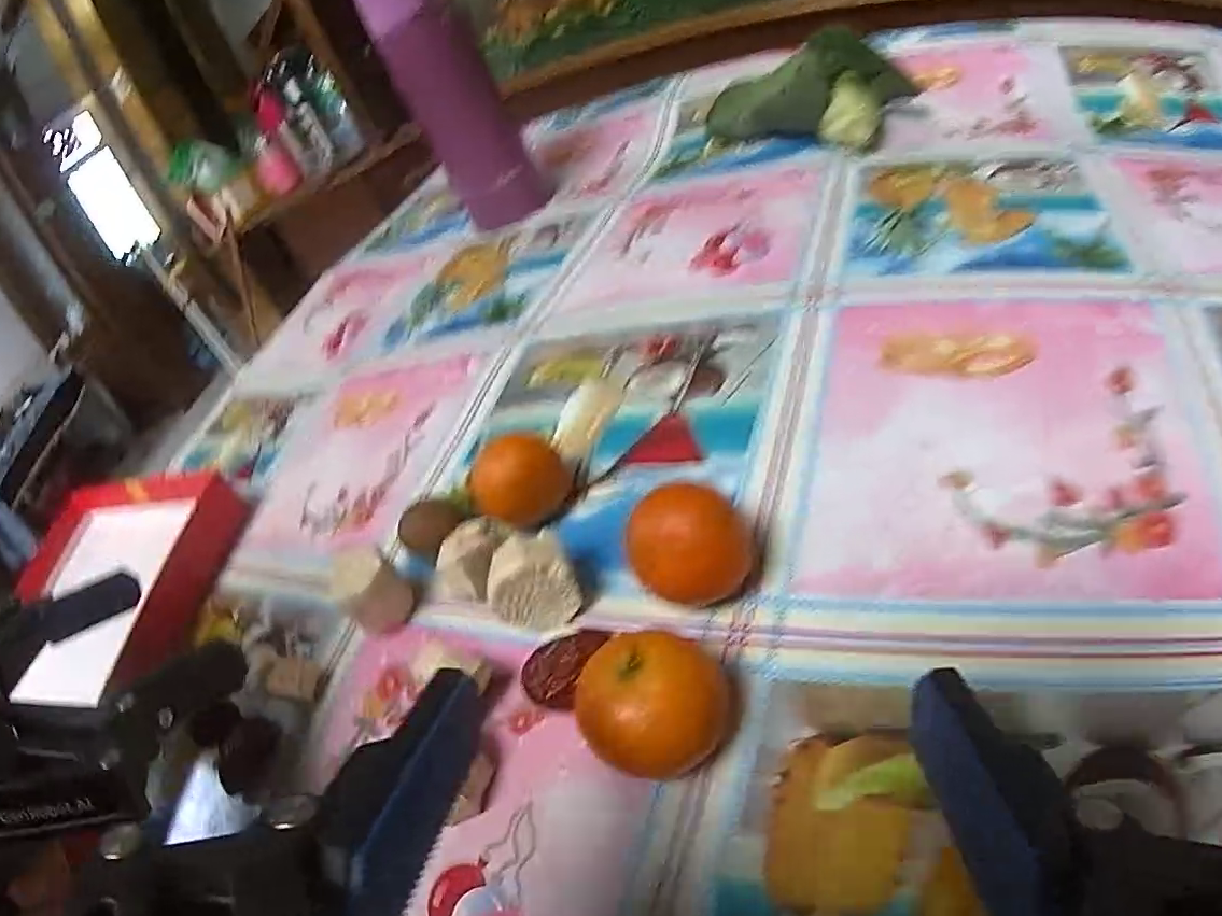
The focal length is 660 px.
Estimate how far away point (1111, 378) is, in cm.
18.4
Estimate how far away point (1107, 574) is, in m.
0.146
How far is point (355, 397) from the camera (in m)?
0.341
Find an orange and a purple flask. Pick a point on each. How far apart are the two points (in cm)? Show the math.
Orange: pixel (649, 698), depth ≈ 13.6 cm
Purple flask: pixel (429, 46), depth ≈ 32.9 cm
Difference in the image plane ≈ 37.6 cm
Depth difference = 32.9 - 13.6 = 19.3 cm
Distance = √(difference in the image plane² + depth difference²) = √(37.6² + 19.3²) = 42.3 cm
